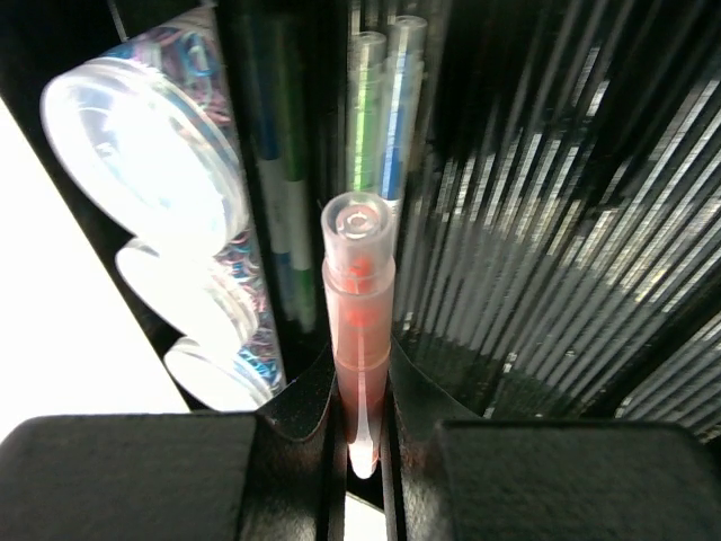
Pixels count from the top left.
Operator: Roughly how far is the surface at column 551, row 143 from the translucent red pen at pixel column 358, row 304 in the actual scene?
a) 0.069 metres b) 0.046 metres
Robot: a)
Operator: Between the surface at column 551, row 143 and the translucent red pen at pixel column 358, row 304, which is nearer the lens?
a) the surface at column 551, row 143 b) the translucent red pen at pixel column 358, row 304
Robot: b)
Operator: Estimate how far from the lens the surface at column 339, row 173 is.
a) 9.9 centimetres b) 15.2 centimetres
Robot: b)
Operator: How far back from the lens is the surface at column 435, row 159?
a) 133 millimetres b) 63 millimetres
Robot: a)
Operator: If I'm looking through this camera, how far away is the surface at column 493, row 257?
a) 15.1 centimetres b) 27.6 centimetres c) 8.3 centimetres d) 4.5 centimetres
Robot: a)
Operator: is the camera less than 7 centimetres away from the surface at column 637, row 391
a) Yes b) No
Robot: b)
